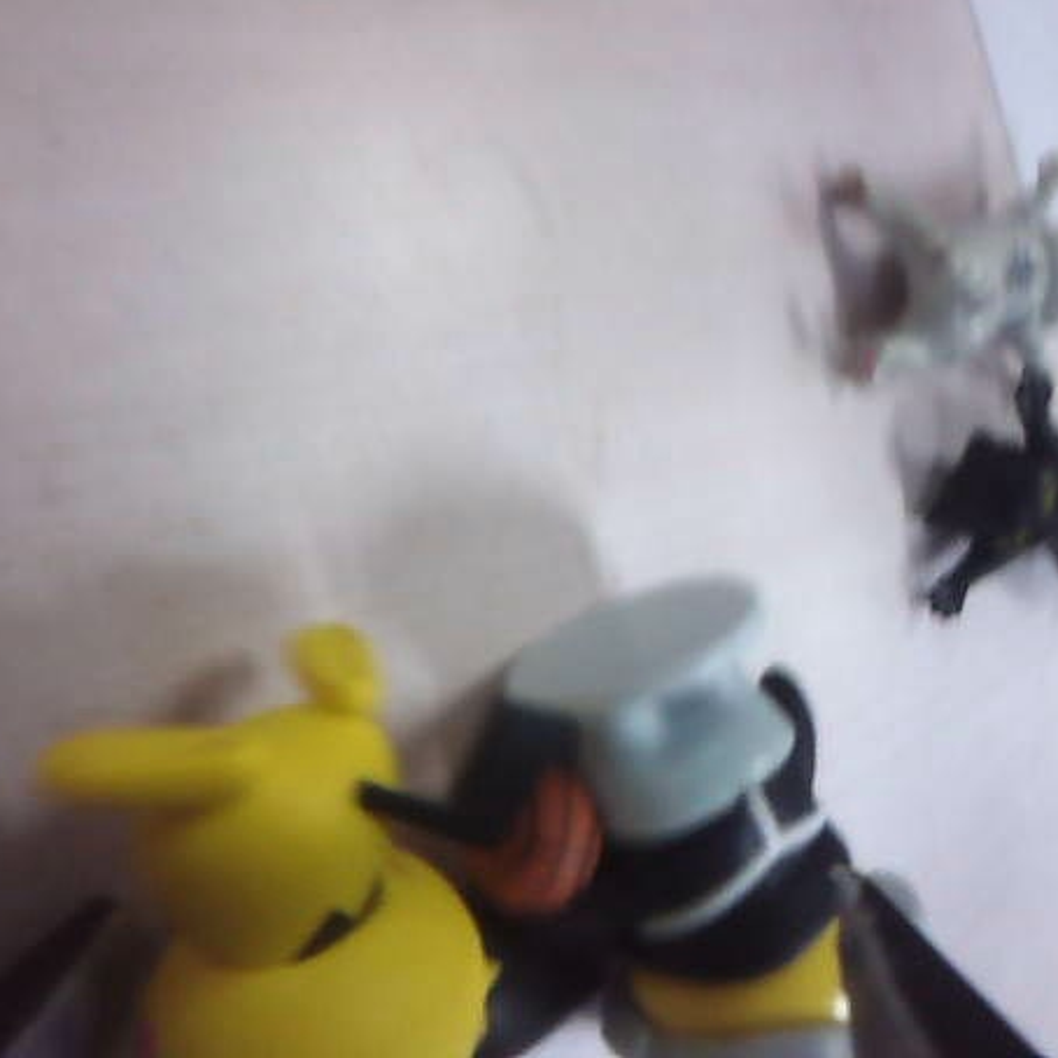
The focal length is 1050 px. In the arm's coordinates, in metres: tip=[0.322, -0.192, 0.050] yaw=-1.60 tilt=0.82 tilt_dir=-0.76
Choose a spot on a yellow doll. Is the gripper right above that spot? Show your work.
Yellow doll: pixel (269, 851)
Going straight down, the gripper lands at: (471, 922)
Error right in the picture ≈ -0.019 m
Error up in the picture ≈ 0.009 m
Picture right, in the arm's axes = (cos(yaw), sin(yaw)) = (cos(-1.60), sin(-1.60)) = (-0.029, -1.000)
Picture up, in the arm's axes = (-sin(yaw), cos(yaw)) = (1.000, -0.029)
Move = error right × picture right + error up × picture up = -0.019 × (-0.029, -1.000) + 0.009 × (1.000, -0.029) = (0.010, 0.019) m
New position = tip + move = (0.322, -0.192) + (0.010, 0.019) = (0.332, -0.173) m
Distance to move = √(0.010² + 0.019²) = 0.021 m
Lined up (within 0.02 m)? 0.021 ≥ 0.02, so no
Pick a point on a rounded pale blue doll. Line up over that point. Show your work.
Rounded pale blue doll: pixel (665, 707)
Going straight down, the gripper lands at: (471, 922)
Error right in the picture ≈ 0.028 m
Error up in the picture ≈ 0.017 m
Picture right, in the arm's axes = (cos(yaw), sin(yaw)) = (cos(-1.60), sin(-1.60)) = (-0.029, -1.000)
Picture up, in the arm's axes = (-sin(yaw), cos(yaw)) = (1.000, -0.029)
Move = error right × picture right + error up × picture up = 0.028 × (-0.029, -1.000) + 0.017 × (1.000, -0.029) = (0.016, -0.028) m
New position = tip + move = (0.322, -0.192) + (0.016, -0.028) = (0.338, -0.220) m
Distance to move = √(0.016² + (-0.028)²) = 0.032 m
Already lined up (within 0.02 m)? 0.032 ≥ 0.02, so no
